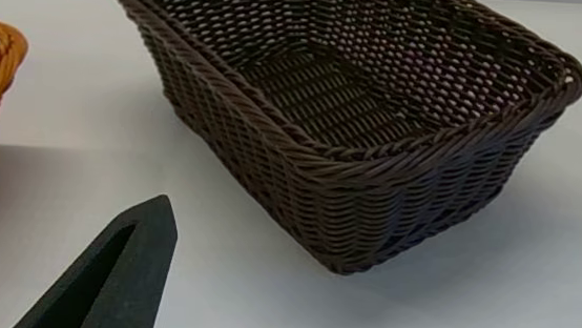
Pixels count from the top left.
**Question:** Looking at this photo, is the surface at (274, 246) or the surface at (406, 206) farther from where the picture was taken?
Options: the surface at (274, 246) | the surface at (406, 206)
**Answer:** the surface at (274, 246)

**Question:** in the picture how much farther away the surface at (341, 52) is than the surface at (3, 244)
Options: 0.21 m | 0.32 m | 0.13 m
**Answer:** 0.13 m

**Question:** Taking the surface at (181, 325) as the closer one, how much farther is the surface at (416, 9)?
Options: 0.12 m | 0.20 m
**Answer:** 0.12 m

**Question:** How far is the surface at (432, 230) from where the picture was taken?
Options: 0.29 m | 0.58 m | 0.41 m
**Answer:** 0.41 m

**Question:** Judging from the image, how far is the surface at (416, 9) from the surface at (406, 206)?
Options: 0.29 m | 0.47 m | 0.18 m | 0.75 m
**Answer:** 0.18 m

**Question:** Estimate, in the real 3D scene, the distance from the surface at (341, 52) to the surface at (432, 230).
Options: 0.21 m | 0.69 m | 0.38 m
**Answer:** 0.21 m

